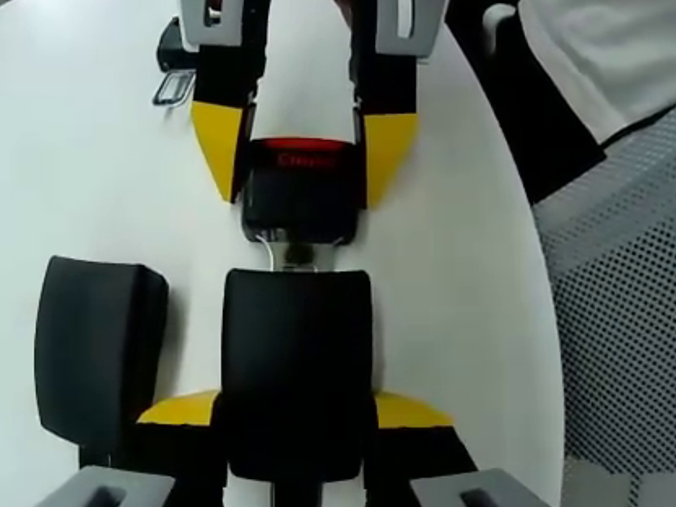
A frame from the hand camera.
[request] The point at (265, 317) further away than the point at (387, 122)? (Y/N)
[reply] N
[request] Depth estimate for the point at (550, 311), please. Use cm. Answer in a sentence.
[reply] The picture puts the point at (550, 311) at a depth of 15.4 centimetres.
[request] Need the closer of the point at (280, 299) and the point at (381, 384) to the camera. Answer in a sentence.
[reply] Of the point at (280, 299) and the point at (381, 384), the one in front from the camera's view is the point at (280, 299).
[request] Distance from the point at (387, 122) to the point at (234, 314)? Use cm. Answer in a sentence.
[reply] The straight-line distance between the point at (234, 314) and the point at (387, 122) is 9.0 centimetres.
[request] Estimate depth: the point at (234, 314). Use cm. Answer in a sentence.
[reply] The point at (234, 314) appears at a camera distance of 10.2 centimetres.
